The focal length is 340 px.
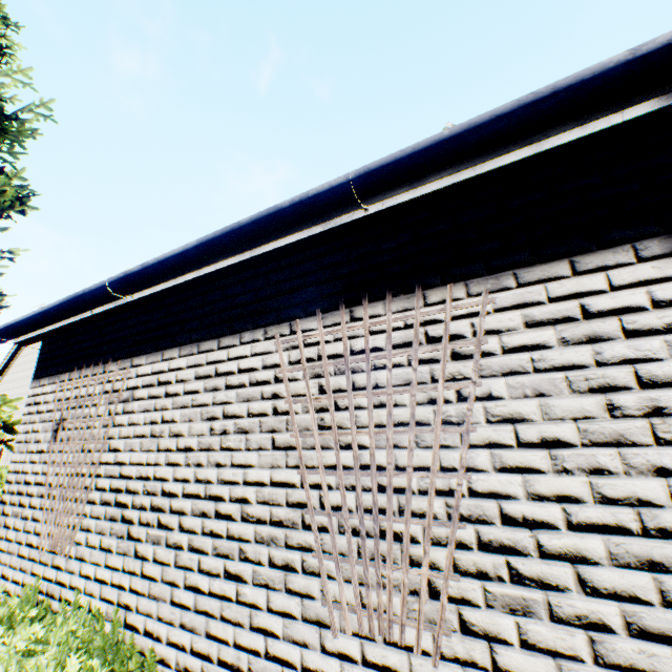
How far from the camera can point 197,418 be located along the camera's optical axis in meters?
2.79

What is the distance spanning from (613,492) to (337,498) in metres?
1.35

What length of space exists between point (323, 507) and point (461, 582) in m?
0.82

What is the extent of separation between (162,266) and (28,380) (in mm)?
27651

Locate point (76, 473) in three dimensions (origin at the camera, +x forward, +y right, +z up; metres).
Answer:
(3.43, -2.65, -1.40)

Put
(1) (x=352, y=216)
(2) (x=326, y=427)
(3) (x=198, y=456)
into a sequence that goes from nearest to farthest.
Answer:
1. (2) (x=326, y=427)
2. (1) (x=352, y=216)
3. (3) (x=198, y=456)

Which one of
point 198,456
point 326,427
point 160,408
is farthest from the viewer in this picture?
point 160,408

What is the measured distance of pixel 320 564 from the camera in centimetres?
194

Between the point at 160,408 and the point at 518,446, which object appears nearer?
the point at 518,446

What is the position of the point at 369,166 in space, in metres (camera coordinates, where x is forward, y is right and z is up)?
(2.00, 0.20, 1.01)

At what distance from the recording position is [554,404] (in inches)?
63.3

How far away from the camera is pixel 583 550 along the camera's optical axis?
1.43 meters

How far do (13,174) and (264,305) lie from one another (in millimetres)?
9424

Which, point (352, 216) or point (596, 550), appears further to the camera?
point (352, 216)

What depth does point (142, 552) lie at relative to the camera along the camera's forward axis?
8.87ft

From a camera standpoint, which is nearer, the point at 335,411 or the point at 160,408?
the point at 335,411

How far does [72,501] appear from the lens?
10.9 feet

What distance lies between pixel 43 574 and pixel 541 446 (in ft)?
15.0

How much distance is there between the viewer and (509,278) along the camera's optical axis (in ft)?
6.10

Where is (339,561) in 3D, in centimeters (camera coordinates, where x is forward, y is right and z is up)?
(190, 2, -127)

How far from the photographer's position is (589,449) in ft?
4.93

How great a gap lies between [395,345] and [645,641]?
5.20 feet

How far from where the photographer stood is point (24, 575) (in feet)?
11.3
